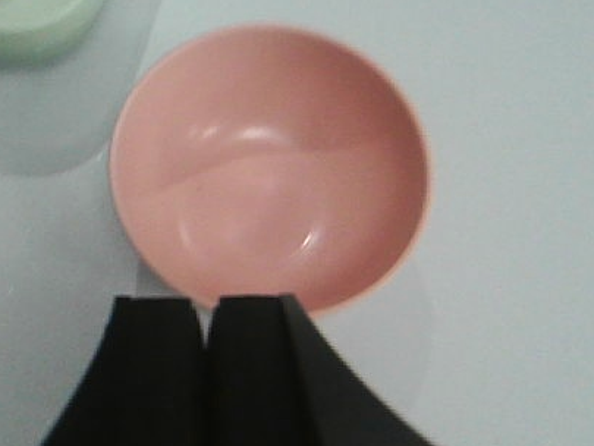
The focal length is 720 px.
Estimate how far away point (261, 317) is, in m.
0.106
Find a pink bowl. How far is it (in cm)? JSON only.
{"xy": [270, 162], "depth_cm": 33.9}
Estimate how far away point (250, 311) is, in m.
0.108
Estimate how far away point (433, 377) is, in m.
0.319
